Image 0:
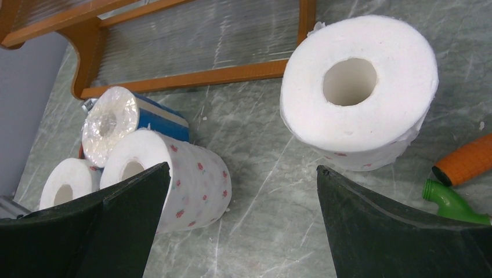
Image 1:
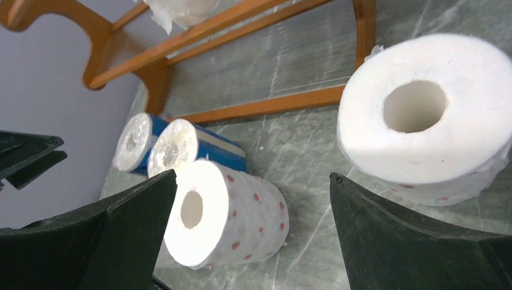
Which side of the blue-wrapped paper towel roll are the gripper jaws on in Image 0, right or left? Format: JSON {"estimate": "right"}
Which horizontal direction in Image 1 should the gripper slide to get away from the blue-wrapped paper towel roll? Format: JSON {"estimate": "right"}
